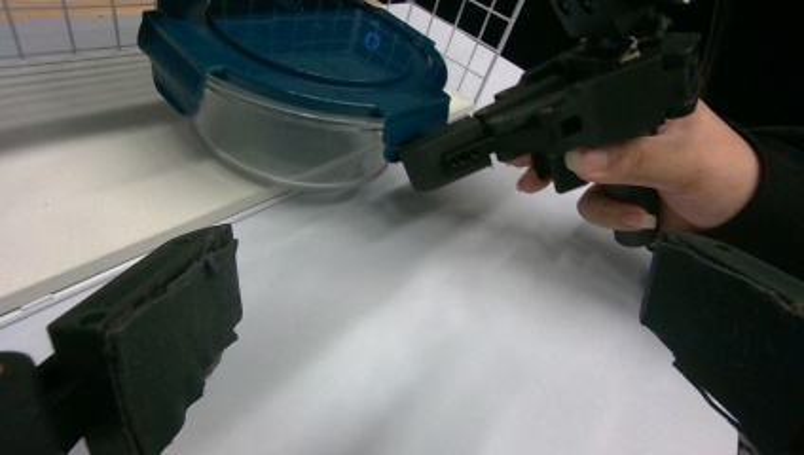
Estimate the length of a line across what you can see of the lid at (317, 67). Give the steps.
True size ≈ 15.0 cm
Edges: (140, 28), (445, 96)
Size in pixels = √((445 − 140)² + (96 − 28)²) = 312 px
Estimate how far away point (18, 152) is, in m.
0.19
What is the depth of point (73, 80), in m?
0.24
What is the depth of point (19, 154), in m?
0.19
